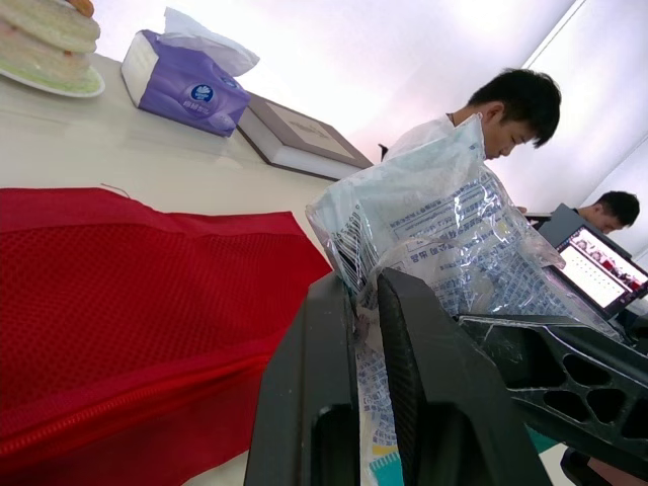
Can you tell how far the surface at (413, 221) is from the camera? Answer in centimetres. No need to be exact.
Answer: That's 11 cm.
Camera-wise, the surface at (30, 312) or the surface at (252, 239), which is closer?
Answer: The closer one is the surface at (30, 312).
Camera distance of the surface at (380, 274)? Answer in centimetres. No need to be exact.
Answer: Roughly 10 cm from the viewpoint.
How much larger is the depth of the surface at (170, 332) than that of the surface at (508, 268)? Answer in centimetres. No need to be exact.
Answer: Around 10 cm deeper.
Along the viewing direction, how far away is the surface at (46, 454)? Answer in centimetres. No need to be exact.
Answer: Estimated at 15 cm.
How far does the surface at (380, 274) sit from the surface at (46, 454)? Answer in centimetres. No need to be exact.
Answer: Around 14 cm, point to point.
